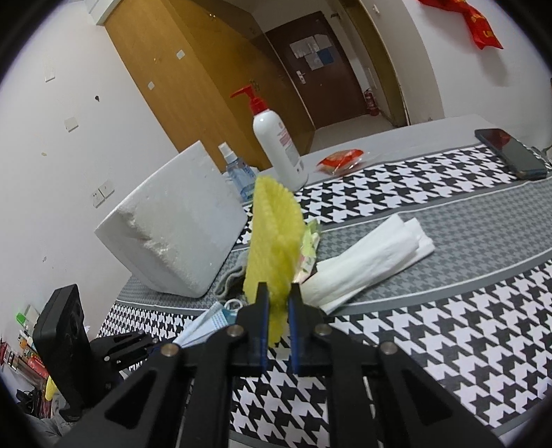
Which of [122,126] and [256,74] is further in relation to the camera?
[256,74]

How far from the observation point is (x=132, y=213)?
0.196 m

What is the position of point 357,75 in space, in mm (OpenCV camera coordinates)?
(1334, -2470, 2735)

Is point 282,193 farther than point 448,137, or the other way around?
point 448,137

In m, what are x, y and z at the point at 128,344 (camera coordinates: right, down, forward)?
(-0.160, 0.127, 0.162)

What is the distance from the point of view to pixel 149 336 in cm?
17.7

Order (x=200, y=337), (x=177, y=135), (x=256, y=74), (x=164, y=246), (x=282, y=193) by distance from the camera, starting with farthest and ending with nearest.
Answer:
(x=256, y=74)
(x=177, y=135)
(x=164, y=246)
(x=200, y=337)
(x=282, y=193)

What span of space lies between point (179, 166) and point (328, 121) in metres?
3.768

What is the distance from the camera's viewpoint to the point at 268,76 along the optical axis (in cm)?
210.1

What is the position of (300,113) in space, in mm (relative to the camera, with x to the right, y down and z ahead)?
(373, -1697, 2969)

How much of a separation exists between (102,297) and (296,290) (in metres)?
1.254

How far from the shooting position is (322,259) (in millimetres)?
223

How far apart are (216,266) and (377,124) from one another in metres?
3.130

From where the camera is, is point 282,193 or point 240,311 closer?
point 240,311

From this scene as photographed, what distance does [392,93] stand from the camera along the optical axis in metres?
1.960

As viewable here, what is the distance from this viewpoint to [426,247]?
156mm

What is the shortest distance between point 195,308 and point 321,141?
307.2 cm

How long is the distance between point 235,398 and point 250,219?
281mm

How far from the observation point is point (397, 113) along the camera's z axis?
2107mm

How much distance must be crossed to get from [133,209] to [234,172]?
0.793 ft

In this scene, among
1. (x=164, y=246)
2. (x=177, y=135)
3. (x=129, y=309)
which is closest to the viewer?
(x=164, y=246)

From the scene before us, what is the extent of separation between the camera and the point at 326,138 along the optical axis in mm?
2944

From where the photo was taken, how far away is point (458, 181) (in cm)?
19.8
